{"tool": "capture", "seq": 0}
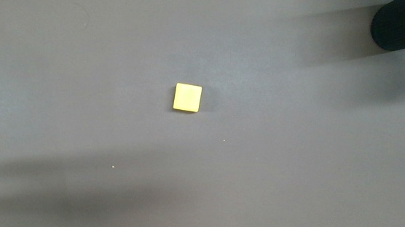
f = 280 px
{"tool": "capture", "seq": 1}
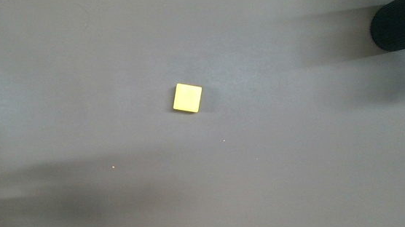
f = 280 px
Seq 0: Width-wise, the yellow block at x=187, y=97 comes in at 51 millimeters.
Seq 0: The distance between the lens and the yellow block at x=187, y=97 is 539 millimeters.
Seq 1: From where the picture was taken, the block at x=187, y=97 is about 540 millimeters away.
